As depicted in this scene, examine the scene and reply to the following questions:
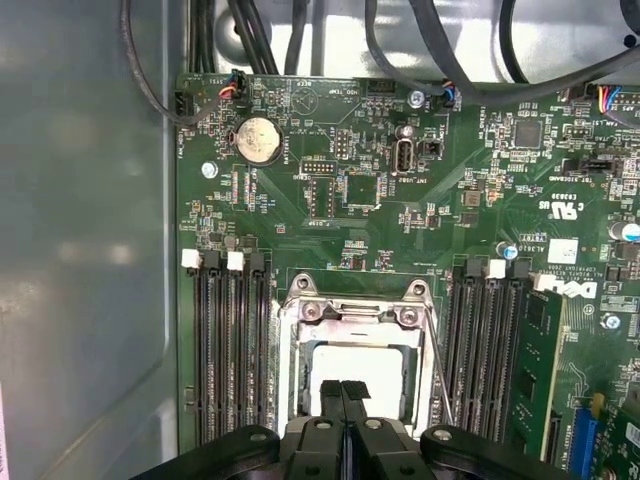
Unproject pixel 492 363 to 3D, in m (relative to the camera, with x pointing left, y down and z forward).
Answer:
(-0.086, 0.058, 0.194)

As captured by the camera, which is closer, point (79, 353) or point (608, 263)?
point (79, 353)

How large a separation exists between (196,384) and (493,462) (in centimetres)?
15.0

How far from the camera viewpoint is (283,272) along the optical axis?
7.70 inches

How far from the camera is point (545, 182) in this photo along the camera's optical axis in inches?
7.26

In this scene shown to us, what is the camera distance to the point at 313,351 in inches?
7.66

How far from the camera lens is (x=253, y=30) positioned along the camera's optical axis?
7.49 inches

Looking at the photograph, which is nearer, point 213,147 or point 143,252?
point 143,252

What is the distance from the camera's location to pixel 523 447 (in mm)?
181

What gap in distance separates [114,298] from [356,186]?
11.4 centimetres

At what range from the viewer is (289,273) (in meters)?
0.196

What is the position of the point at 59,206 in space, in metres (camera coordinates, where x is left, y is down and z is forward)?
(0.076, -0.012, 0.115)

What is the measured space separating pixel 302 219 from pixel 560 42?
0.493 feet

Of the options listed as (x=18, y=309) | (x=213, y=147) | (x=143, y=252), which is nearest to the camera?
(x=18, y=309)

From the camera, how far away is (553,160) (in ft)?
0.600

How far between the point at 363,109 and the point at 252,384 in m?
0.147

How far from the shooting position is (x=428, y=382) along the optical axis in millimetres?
199

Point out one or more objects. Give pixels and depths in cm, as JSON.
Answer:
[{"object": "motherboard socket", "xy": [357, 344], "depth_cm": 19.2}]
